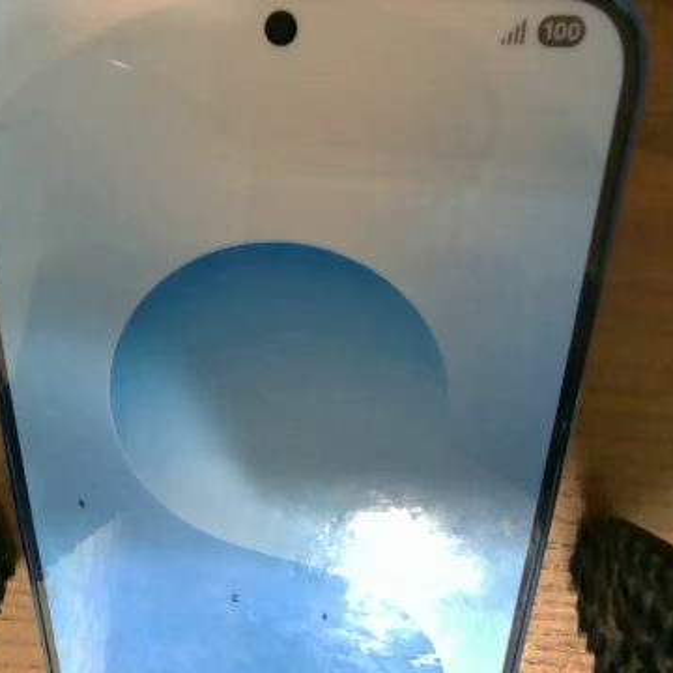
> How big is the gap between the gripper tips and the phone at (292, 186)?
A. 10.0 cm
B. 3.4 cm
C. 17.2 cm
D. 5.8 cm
D. 5.8 cm
